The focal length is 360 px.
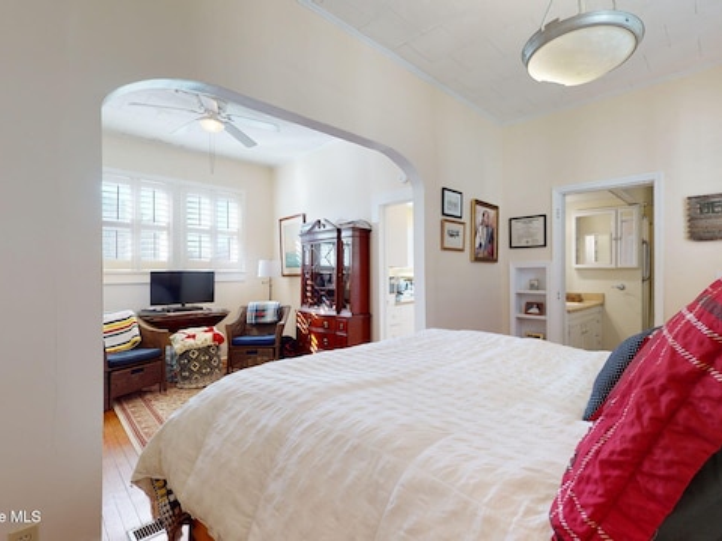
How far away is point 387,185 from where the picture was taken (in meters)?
4.13

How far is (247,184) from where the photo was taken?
5.83m

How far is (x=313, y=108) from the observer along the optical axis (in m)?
2.35

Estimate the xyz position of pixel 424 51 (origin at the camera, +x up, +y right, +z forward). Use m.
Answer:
(1.68, 0.51, 2.76)

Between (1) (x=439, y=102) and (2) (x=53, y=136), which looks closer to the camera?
(2) (x=53, y=136)

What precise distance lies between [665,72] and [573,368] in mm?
2927

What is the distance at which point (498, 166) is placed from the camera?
390cm

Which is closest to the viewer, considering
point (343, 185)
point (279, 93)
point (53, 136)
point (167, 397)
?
point (53, 136)

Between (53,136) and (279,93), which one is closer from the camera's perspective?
(53,136)

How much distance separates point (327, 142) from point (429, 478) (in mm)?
4632

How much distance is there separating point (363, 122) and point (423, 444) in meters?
2.30

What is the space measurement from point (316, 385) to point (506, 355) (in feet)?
3.14

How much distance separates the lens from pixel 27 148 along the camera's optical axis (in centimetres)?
151

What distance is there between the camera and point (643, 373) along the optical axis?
578mm

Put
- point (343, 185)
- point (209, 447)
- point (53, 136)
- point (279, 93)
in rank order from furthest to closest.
point (343, 185)
point (279, 93)
point (53, 136)
point (209, 447)

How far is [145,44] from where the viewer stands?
1763 millimetres

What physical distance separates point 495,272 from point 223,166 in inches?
164

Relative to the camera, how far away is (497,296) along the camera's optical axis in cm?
385

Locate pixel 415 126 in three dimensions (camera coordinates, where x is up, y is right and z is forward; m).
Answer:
(1.21, 0.49, 3.03)

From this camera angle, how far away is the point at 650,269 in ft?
14.4

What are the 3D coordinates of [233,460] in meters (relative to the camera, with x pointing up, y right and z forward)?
(-0.59, -0.38, 1.19)

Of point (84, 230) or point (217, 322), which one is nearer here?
point (84, 230)

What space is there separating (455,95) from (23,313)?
336 cm
